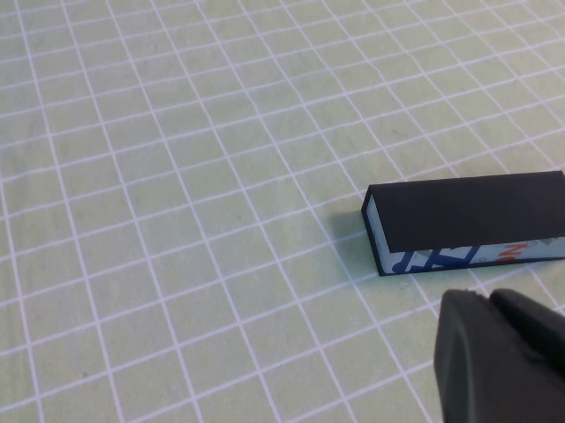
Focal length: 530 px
Along the viewing direction, how far away is pixel (196, 255), in inches? Tell me briefly.

The distance between the lens and pixel (196, 255) is 17.0 inches.

Camera distance of pixel (281, 244), in inches? Tell me briefly.

Pixel (281, 244) appears at a camera distance of 17.3 inches.

Say whether pixel (350, 287) sits closer to the lens than pixel (409, 49) does. (yes/no)

Yes

Is pixel (536, 222) less than 40 inches from the camera? (yes/no)

Yes

